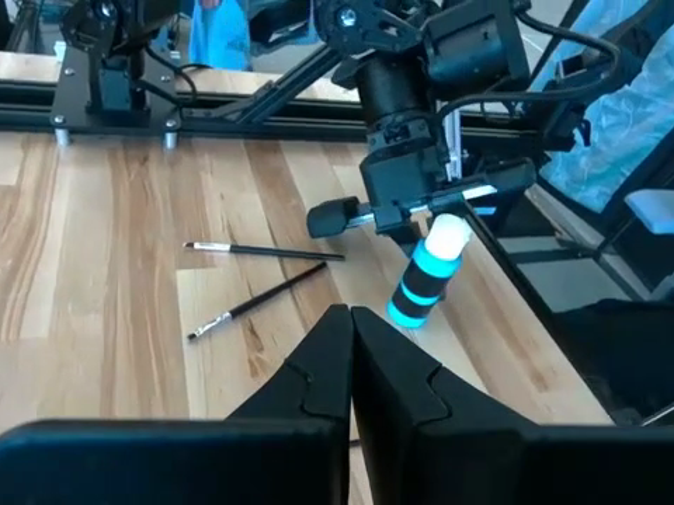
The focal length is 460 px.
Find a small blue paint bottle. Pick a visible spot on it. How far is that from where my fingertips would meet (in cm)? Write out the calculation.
Where the fingertips would meet: pixel (351, 335), depth ≈ 11.0 cm
Small blue paint bottle: pixel (435, 261), depth ≈ 33.0 cm
Forward = object depth − fingertip depth = 33.0 − 11.0 = 22.0 cm
Right of the fingertips ≈ 8.2 cm
Down from the fingertips ≈ -1.5 cm
Distance = √(forward² + right² + down²) = √(22.0² + 8.2² + (-1.5)²) = 23.5 cm
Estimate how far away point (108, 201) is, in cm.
41.4
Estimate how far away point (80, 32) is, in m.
0.415
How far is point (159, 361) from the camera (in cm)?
31.2
